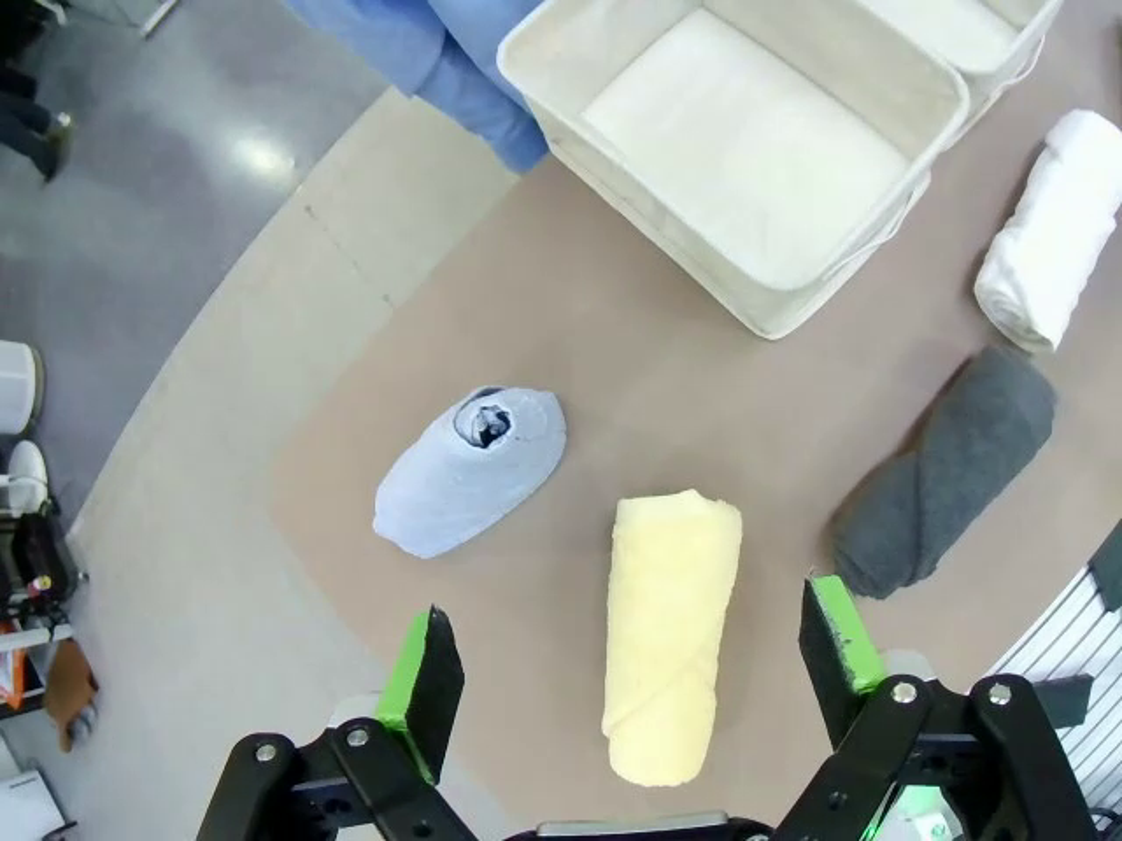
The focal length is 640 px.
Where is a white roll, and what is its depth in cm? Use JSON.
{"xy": [1038, 267], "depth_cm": 35.6}
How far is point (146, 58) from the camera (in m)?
2.025
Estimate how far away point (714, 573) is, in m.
0.430
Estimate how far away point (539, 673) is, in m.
0.524
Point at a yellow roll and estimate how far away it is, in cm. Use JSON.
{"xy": [675, 544], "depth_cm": 42.6}
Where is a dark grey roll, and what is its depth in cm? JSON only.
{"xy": [987, 428], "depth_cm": 36.7}
